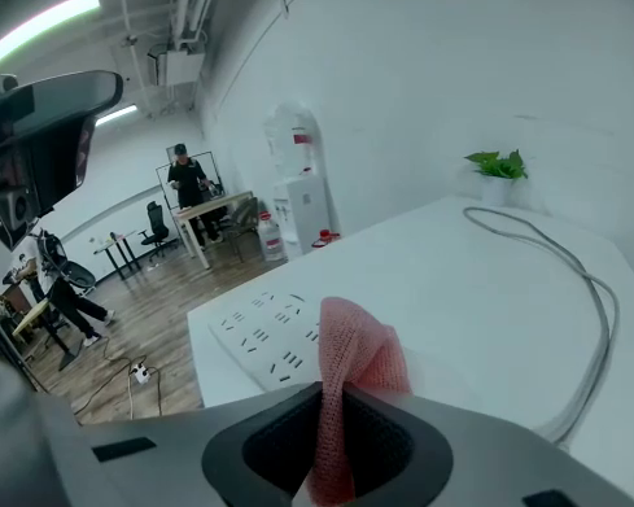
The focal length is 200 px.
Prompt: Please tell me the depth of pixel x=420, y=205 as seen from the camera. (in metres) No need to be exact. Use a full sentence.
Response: From the viewpoint of this photo, pixel x=420, y=205 is 0.84 m away.

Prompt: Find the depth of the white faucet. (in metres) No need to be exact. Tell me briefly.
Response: I can't see the white faucet here.

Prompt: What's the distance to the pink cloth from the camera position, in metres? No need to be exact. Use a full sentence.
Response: The picture puts the pink cloth at a depth of 0.10 m.

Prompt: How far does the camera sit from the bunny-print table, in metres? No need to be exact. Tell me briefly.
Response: This photo doesn't show any bunny-print table.

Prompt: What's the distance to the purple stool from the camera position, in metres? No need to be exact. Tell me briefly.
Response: I don't see any purple stool in this image.

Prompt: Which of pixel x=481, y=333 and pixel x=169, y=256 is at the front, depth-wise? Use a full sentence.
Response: Looking at pixel x=481, y=333 and pixel x=169, y=256, the camera sits closer to pixel x=481, y=333.

